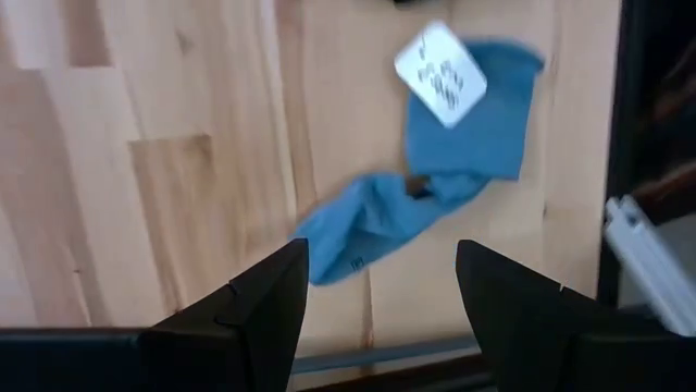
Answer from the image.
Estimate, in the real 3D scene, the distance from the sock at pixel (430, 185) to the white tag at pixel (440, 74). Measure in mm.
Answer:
Straight line: 69 mm.
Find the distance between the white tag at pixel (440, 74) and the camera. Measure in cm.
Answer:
About 21.0 cm from the camera.
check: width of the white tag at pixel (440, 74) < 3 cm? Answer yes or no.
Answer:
no
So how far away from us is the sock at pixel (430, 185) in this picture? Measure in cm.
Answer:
Depth: 23.1 cm.
